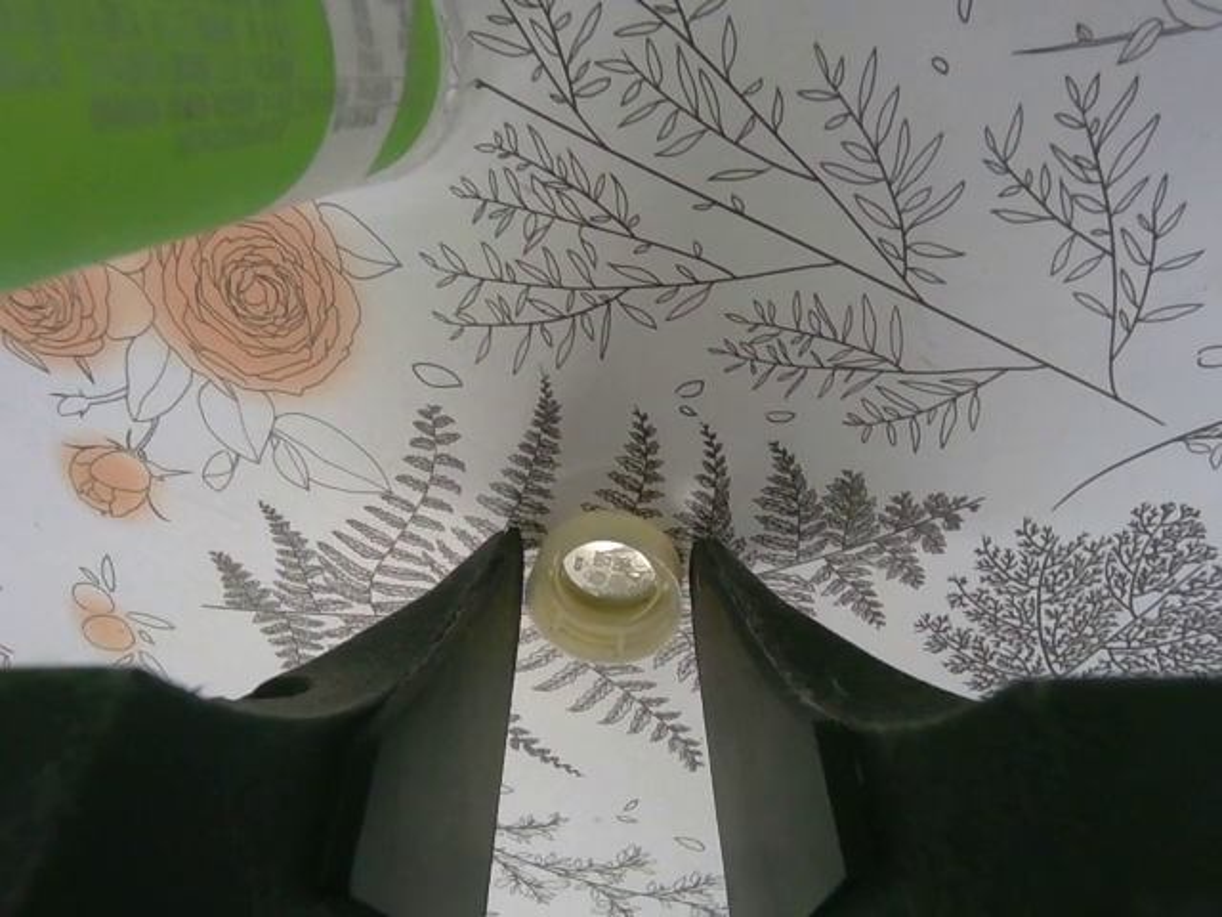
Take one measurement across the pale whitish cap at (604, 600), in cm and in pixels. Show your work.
Real size ≈ 3.1 cm
Edge pixels: (604, 511), (604, 661)
Size in the image = 661 − 511 = 150 px
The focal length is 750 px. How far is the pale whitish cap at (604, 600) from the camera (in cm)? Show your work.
Distance = focal length × real size ÷ size in the image = 750 × 3.1 ÷ 150 = 15.5 cm
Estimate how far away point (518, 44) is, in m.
0.112
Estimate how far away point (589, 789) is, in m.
0.185
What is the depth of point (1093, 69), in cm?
10.6
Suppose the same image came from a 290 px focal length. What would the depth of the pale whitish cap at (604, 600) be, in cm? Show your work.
Distance = focal length × real size ÷ size in the image = 290 × 3.1 ÷ 150 = 6.0 cm
